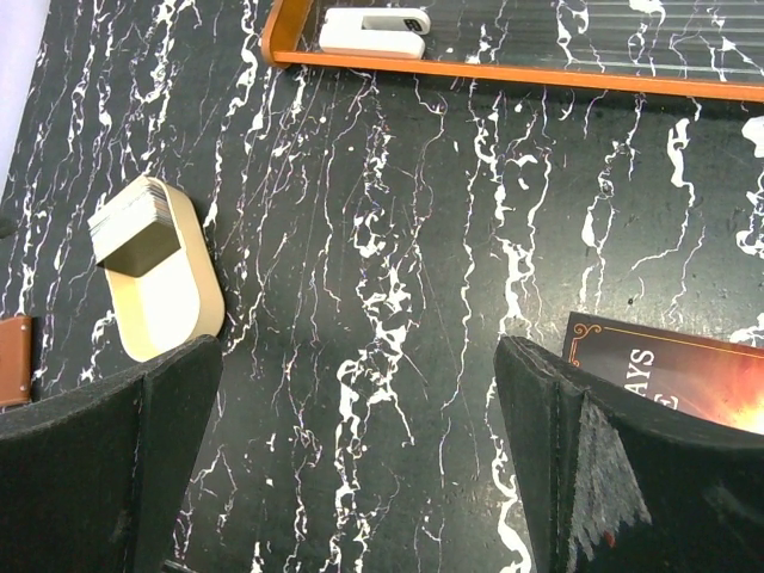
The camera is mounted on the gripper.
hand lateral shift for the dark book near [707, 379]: Right 216 mm.
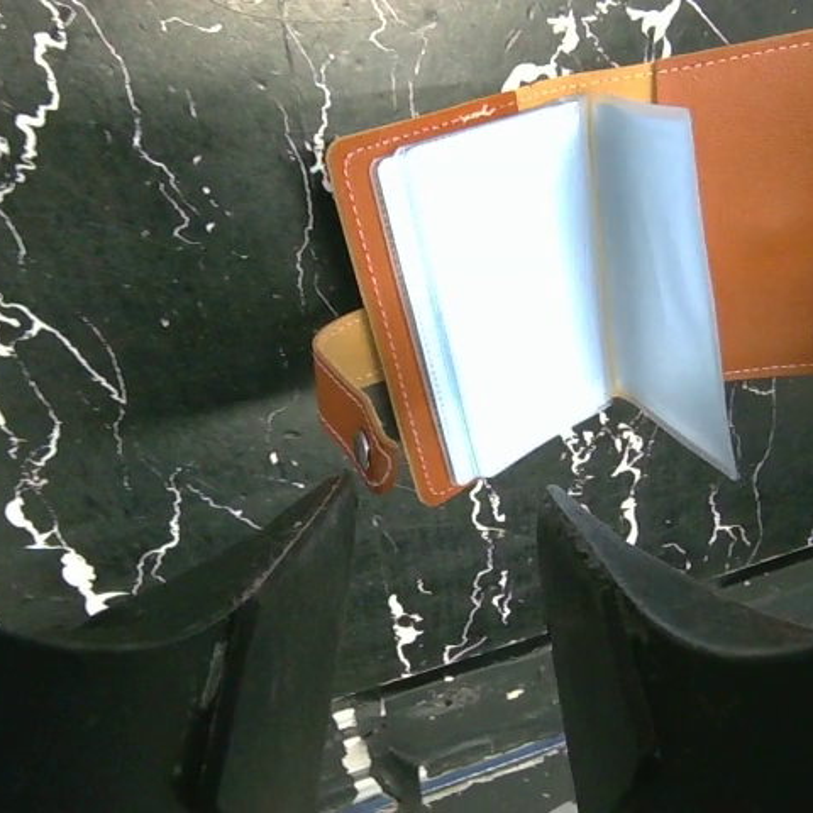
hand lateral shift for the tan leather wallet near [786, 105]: Right 90 mm.
